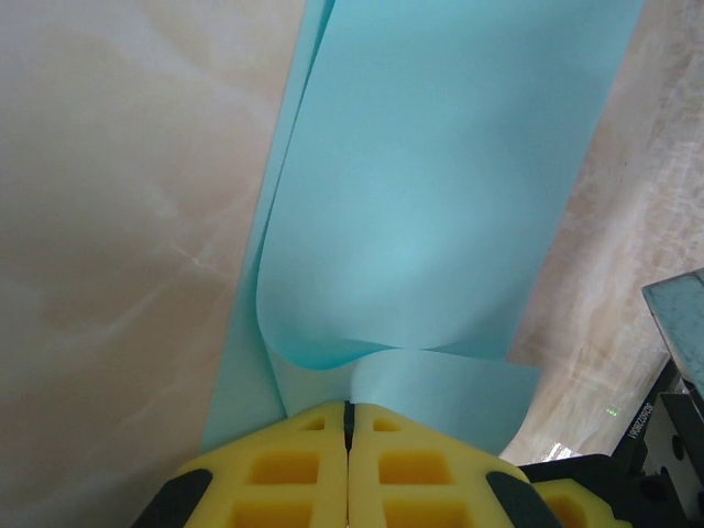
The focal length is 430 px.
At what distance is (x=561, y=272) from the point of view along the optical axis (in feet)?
0.523

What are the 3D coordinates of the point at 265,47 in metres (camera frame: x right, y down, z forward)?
(-0.011, -0.031, 0.061)

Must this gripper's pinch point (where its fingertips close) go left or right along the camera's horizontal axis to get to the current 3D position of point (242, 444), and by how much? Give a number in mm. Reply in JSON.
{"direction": "left", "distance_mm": 18}

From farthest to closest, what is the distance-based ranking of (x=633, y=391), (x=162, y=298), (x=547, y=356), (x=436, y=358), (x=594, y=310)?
(x=633, y=391), (x=594, y=310), (x=547, y=356), (x=436, y=358), (x=162, y=298)

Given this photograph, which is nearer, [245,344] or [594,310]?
[245,344]

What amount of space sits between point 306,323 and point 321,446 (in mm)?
22

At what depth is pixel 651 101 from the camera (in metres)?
0.174

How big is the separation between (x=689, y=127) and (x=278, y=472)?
0.265 meters

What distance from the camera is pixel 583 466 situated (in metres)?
0.121

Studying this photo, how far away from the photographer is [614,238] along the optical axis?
190 millimetres

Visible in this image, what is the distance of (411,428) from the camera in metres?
0.078

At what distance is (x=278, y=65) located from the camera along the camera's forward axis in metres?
0.063

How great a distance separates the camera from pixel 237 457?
0.222 ft

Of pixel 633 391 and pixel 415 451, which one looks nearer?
pixel 415 451

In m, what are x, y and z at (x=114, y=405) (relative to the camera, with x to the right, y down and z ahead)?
(-0.032, 0.019, 0.060)

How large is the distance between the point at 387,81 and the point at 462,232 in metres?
0.044

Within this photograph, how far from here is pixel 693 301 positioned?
3.22 inches

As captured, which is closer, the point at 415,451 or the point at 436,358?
the point at 415,451

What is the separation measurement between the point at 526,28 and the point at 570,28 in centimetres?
2.4

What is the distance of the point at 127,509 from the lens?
0.066 metres

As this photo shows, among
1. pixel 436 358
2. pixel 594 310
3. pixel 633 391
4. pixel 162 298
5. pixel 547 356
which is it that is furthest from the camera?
pixel 633 391

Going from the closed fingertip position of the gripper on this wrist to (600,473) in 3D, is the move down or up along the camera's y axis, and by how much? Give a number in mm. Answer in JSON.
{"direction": "down", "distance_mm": 23}

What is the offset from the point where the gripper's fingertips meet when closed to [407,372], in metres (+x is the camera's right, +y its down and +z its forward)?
(0.015, -0.008, 0.014)

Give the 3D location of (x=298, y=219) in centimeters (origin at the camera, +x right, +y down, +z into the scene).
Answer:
(-0.8, -0.8, 7.3)

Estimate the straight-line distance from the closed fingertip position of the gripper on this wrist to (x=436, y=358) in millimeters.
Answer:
32

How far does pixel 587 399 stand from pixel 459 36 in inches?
8.87

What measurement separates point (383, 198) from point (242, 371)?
42mm
